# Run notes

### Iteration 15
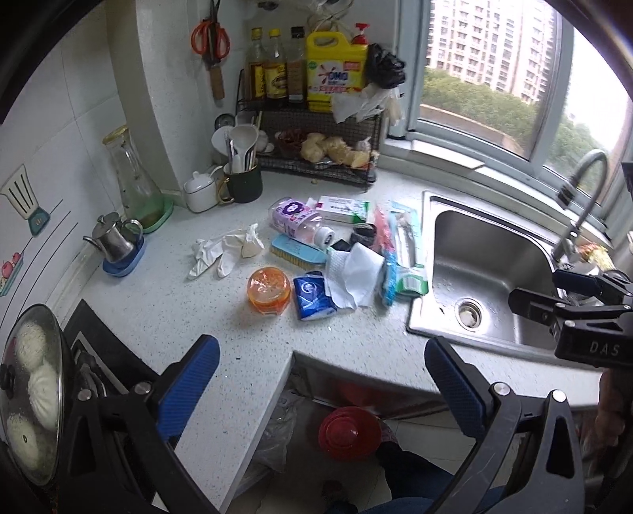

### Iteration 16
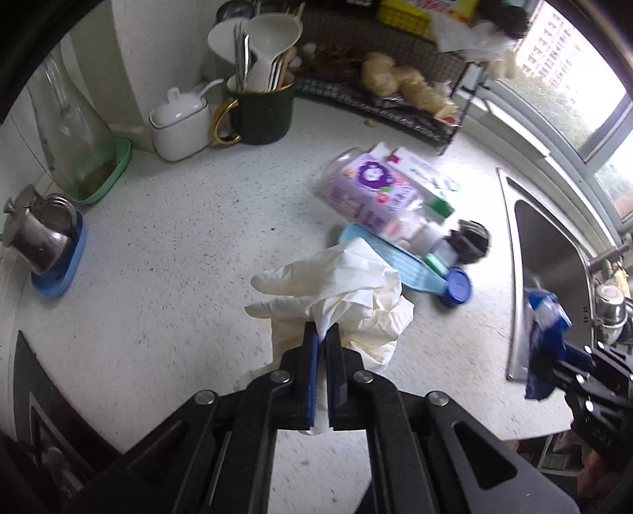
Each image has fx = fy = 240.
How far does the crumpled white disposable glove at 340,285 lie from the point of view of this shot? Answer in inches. about 4.4 in
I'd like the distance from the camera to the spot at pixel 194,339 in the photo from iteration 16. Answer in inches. about 7.8 in
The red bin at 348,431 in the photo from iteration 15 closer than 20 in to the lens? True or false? false
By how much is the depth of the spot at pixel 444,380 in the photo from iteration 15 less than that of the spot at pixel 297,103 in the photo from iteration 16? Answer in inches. 10.5 in
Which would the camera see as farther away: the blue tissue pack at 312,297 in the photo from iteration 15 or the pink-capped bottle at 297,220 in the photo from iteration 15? the pink-capped bottle
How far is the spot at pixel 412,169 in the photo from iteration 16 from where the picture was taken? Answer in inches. about 11.3 in
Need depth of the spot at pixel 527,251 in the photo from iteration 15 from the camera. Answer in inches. about 20.3 in
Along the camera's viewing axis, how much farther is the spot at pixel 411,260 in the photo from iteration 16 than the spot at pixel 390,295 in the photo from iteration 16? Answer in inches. about 4.4 in
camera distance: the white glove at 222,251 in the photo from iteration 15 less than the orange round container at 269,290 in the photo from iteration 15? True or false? false
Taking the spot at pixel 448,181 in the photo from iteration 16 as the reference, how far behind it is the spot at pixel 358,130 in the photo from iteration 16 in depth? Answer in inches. about 2.0 in
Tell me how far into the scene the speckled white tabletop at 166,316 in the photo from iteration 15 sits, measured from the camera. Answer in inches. about 14.5 in
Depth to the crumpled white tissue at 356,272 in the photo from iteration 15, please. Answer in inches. about 14.7 in
